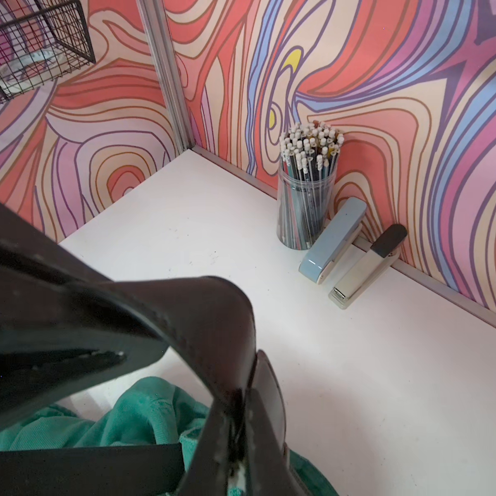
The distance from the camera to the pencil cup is 41.7 centimeters.
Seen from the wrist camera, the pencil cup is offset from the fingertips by 8.9 centimeters right.
